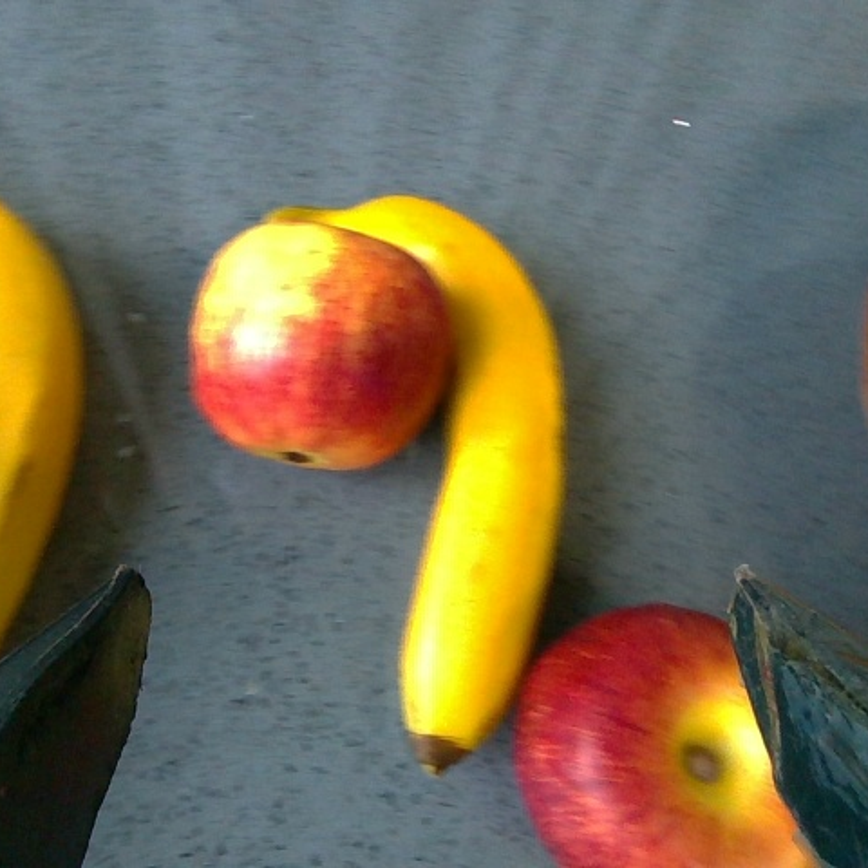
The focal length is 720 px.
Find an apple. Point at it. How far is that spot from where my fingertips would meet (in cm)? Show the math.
Where the fingertips would meet: pixel (433, 596), depth ≈ 10.2 cm
Apple: pixel (320, 326), depth ≈ 18.0 cm
Ahead = object depth - fingertip depth = 18.0 - 10.2 = 7.8 cm
Right of the fingertips ≈ -2.1 cm
Down from the fingertips ≈ -5.1 cm
Straight-line distance = √(ahead² + right² + down²) = √(7.8² + (-2.1)² + (-5.1)²) = 9.6 cm
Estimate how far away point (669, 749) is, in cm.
15.9
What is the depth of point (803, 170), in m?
0.33
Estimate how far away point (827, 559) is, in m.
0.25
